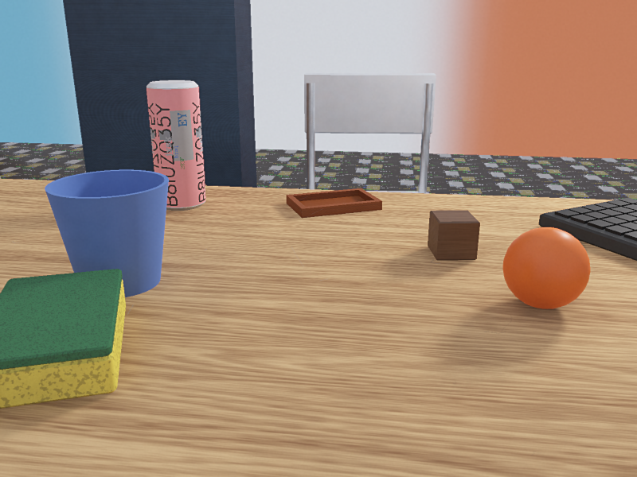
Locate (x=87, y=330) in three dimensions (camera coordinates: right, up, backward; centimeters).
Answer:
(-12.6, -5.0, -31.8)

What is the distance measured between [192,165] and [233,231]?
4.04 inches

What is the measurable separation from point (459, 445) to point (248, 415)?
0.343 feet

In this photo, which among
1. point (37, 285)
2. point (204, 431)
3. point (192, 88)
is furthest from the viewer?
point (192, 88)

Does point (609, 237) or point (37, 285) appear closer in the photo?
point (37, 285)

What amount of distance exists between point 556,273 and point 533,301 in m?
0.027

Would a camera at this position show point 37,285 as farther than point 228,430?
Yes

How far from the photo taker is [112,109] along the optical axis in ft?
8.784

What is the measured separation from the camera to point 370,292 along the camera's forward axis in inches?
17.05

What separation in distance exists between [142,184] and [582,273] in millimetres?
330

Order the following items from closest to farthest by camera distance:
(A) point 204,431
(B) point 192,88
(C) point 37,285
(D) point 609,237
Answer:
(A) point 204,431
(C) point 37,285
(D) point 609,237
(B) point 192,88

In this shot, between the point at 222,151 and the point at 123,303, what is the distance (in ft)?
7.713

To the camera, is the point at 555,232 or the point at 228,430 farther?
the point at 555,232

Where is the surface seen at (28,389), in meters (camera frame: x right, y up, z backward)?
(-0.149, -0.078, -0.298)

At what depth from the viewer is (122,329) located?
36.8 centimetres

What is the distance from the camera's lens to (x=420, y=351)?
35.3 cm

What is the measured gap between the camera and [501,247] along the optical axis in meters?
0.525

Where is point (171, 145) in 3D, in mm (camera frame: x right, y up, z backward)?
(-153, 97, -603)

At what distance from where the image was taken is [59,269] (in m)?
0.474

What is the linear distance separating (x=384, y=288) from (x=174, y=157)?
0.948 ft

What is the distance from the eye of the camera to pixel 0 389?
0.294 metres

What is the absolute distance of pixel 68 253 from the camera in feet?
1.369

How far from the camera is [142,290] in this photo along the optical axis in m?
0.431
